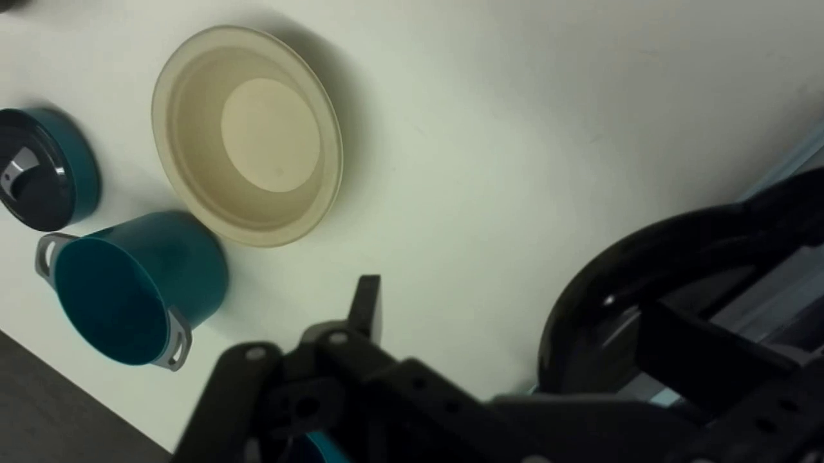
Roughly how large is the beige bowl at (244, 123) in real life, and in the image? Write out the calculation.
Physical span: about 15.6 cm
Opposite edges: (196, 34), (298, 238)
Span in the image = sqrt((298 - 196)^2 + (238 - 34)^2) = 228 px
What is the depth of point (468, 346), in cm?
38.6
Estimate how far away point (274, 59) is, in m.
0.314
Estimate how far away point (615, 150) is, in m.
0.301
